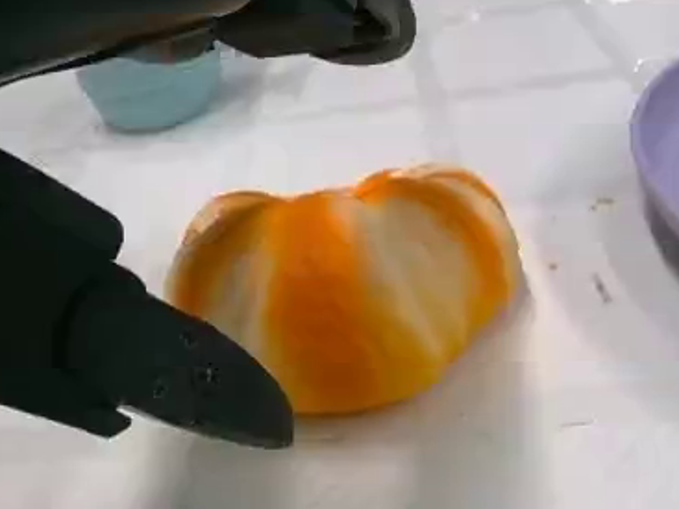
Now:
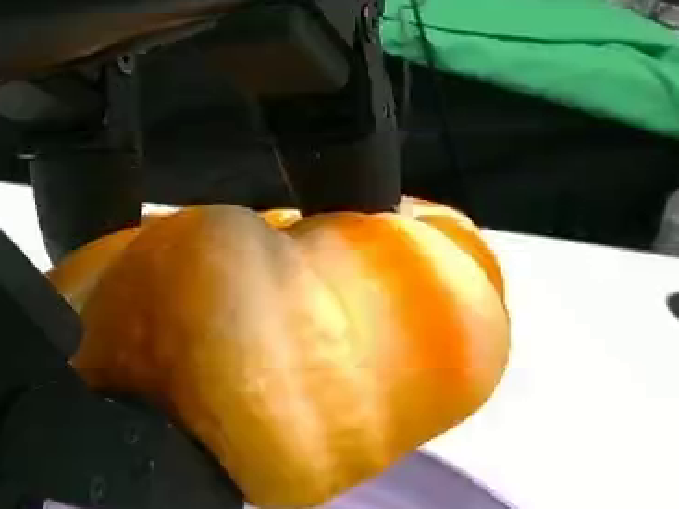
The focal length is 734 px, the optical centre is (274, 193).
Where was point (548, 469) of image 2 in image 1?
out of view
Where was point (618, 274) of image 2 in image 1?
out of view
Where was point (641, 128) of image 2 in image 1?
out of view
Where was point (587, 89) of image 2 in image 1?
out of view
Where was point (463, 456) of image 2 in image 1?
out of view
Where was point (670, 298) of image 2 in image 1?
out of view
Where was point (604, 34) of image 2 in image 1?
out of view
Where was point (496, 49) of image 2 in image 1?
out of view
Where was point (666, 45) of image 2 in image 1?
out of view
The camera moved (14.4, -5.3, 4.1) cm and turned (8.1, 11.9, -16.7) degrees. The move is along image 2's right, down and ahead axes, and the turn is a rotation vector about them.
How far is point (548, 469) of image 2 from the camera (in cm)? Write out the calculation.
In image 1: out of view, so can't triangulate
Depth by eye ≈ 30.1 cm
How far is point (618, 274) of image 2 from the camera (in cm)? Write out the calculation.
In image 1: out of view, so can't triangulate
Depth by eye ≈ 47.4 cm
